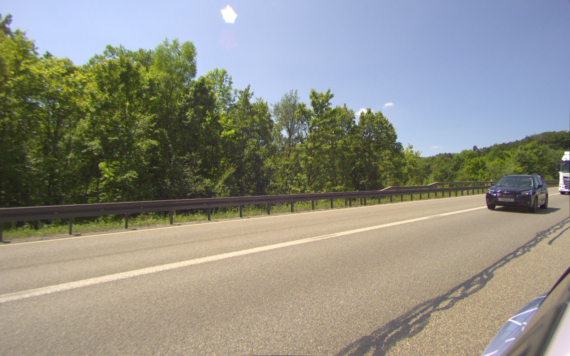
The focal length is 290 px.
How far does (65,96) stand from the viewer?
15.5 metres

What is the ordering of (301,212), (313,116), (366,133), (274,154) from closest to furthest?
(301,212) → (313,116) → (274,154) → (366,133)

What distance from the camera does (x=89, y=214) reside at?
25.5 feet

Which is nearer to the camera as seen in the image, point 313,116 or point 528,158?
point 313,116

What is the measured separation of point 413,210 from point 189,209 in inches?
375

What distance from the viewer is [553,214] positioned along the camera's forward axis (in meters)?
12.1

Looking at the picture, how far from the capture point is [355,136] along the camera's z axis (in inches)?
1209

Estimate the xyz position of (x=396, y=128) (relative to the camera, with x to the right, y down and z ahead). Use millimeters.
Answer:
(11379, -4413, 29116)

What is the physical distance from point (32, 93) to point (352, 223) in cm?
1716

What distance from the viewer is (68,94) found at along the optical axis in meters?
15.6

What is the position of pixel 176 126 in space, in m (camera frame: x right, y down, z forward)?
(-7.40, -3.31, 20.87)

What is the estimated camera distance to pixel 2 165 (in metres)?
12.9

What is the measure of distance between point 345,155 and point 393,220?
77.1ft

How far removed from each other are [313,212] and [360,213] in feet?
6.27

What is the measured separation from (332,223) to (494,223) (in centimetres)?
521

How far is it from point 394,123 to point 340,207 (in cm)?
1868

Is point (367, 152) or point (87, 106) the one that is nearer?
point (87, 106)

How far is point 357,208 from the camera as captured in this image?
1396 cm

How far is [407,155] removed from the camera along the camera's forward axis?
34.1 metres

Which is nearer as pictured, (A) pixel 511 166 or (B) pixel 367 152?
(B) pixel 367 152

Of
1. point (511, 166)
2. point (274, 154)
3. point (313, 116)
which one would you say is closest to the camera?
point (313, 116)

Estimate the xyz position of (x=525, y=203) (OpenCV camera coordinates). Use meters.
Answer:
(10.66, 1.23, 12.86)

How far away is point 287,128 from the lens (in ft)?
80.3
